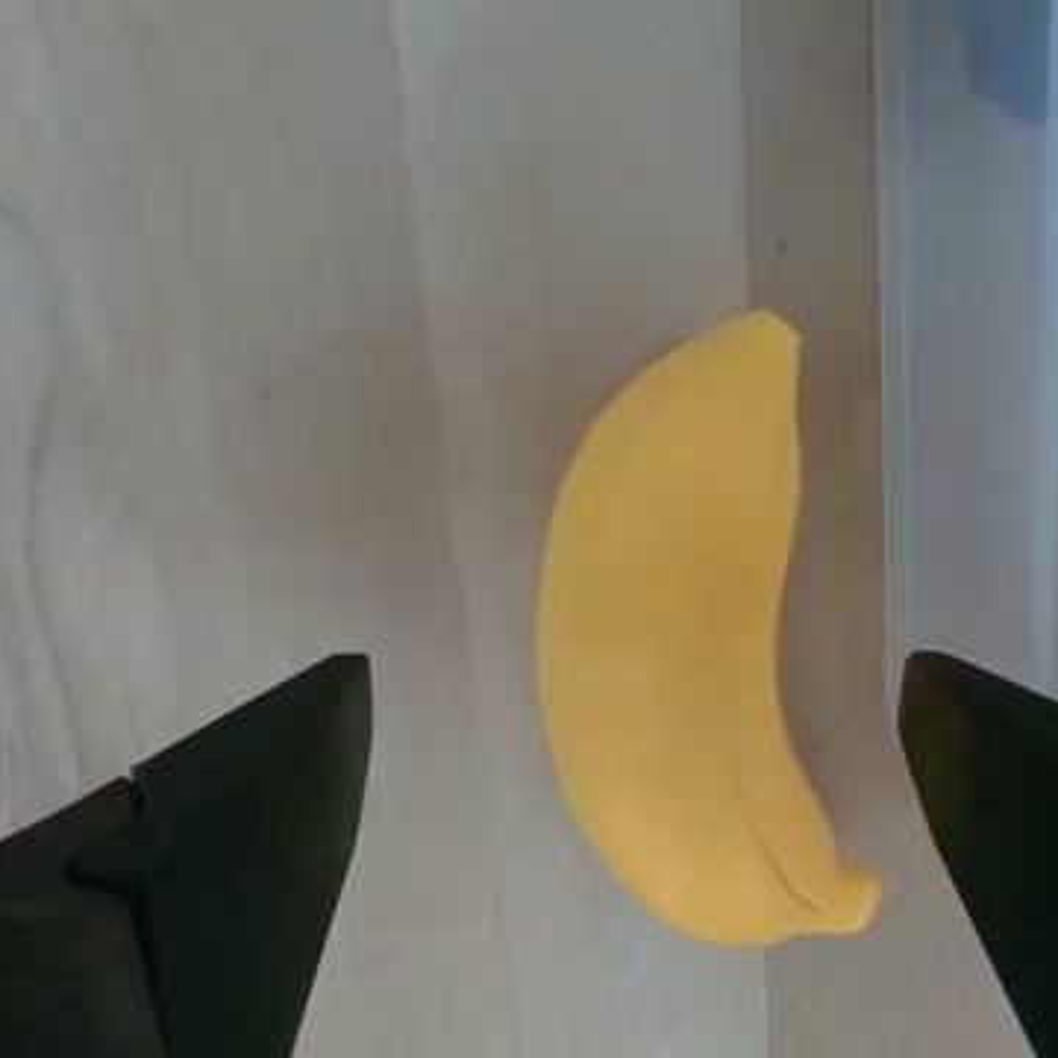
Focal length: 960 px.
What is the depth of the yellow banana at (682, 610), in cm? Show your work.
Physical size ~ 8.3 cm
Endpoints: (647, 370), (731, 943)
Size in pixels = sqrt((731 - 647)**2 + (943 - 370)**2) = 579 px
Distance from the camera = focal length * physical size / size in pixels = 960 * 8.3 / 579 = 13.8 cm
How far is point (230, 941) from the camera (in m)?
0.071
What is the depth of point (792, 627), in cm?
15.2
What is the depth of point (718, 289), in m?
0.137
